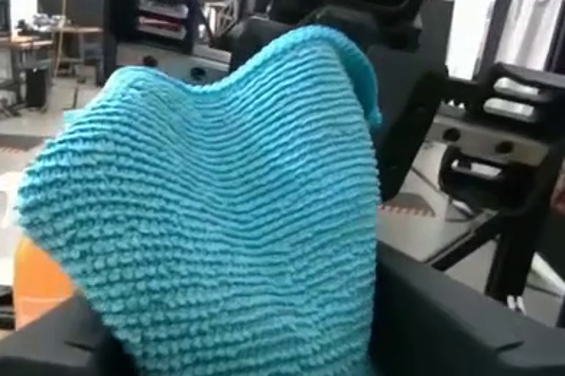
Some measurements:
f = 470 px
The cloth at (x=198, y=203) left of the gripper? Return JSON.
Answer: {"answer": true}
